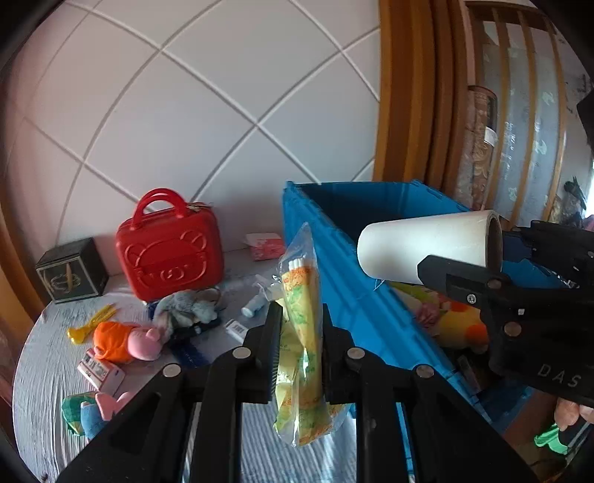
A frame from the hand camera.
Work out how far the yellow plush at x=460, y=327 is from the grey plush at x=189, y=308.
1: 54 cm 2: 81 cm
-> 1
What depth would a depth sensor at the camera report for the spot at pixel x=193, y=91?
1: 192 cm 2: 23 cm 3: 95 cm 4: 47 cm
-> 4
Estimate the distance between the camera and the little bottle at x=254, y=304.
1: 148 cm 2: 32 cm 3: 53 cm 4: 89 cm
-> 3
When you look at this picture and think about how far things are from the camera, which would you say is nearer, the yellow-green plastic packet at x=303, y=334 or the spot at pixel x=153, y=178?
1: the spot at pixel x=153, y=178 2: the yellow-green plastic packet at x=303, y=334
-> 2
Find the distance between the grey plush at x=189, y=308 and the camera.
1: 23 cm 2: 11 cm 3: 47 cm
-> 3
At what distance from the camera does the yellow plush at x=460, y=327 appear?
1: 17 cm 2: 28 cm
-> 2
